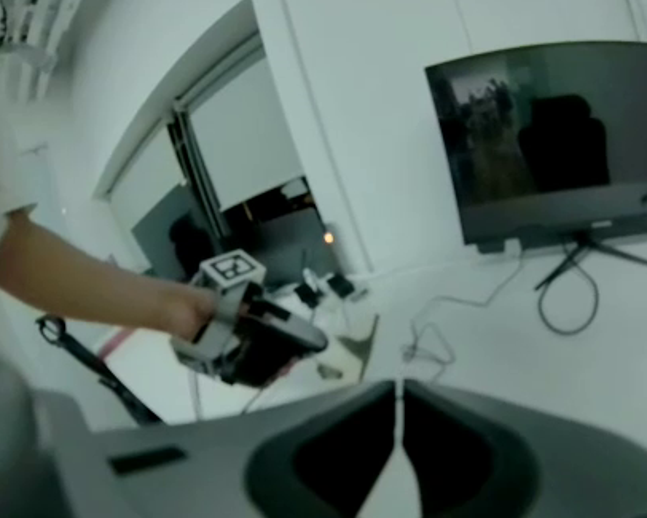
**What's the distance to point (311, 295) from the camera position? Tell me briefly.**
The distance from the camera to point (311, 295) is 66.2 centimeters.

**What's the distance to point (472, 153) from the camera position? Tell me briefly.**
The distance from the camera to point (472, 153) is 36.2 centimeters.

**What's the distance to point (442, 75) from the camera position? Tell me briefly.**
The distance from the camera to point (442, 75) is 32.2 centimeters.

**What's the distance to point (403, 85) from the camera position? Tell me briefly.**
The distance from the camera to point (403, 85) is 54.7 centimeters.

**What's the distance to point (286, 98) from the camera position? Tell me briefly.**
The distance from the camera to point (286, 98) is 69.8 centimeters.

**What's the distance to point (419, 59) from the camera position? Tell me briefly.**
The distance from the camera to point (419, 59) is 49.9 centimeters.

